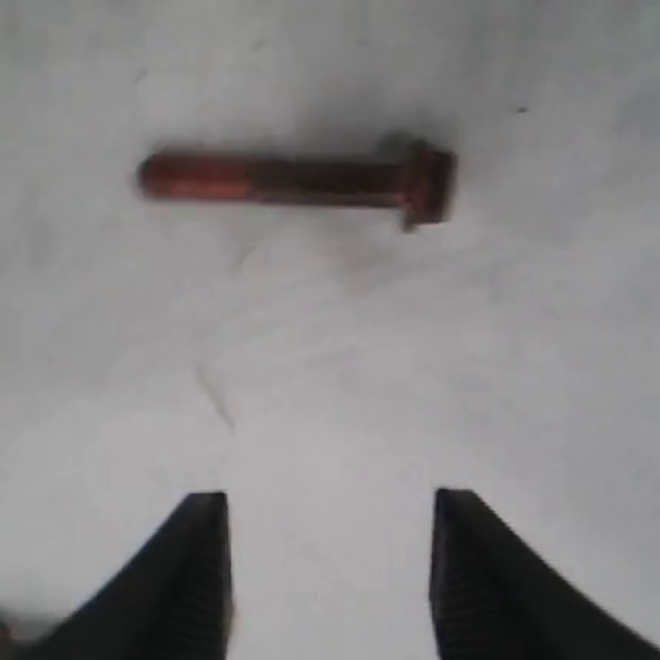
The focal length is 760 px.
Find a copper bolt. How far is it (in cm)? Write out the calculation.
Location: (295, 175)
Opposite edges: (150, 196), (452, 184)
Span in pixels = √((452 - 150)² + (196 - 184)²) = 302 px
Physical span ≈ 7.6 cm
Depth = focal length · physical span / span in pixels = 760 · 7.6 / 302 = 19.1 cm
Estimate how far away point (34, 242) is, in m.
0.207
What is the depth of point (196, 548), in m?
0.096
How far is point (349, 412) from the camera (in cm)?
21.6
